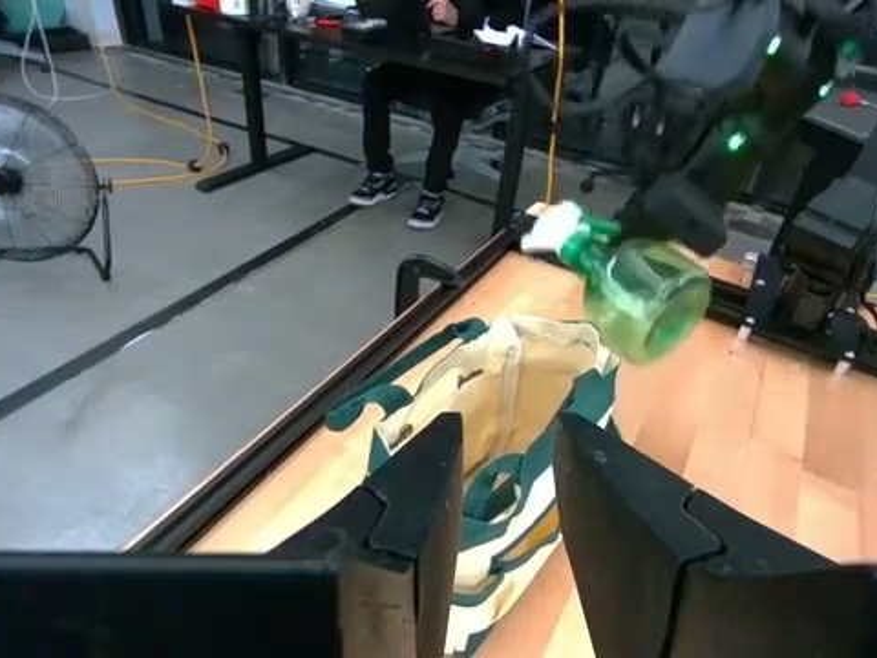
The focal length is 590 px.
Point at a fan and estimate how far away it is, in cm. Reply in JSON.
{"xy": [10, 189], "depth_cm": 200.9}
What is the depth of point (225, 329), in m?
2.00
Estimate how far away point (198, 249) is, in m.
2.42
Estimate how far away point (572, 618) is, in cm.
40.1
